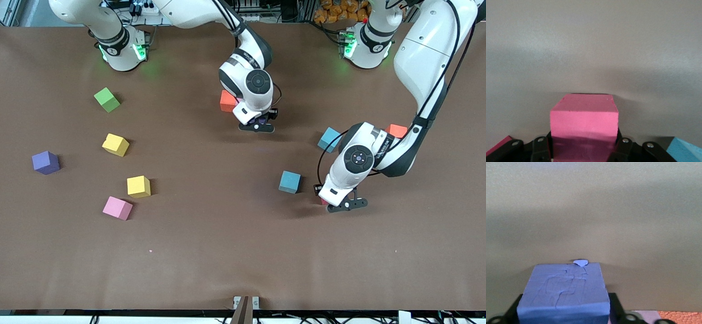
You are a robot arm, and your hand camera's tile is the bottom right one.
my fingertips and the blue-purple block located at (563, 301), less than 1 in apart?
no
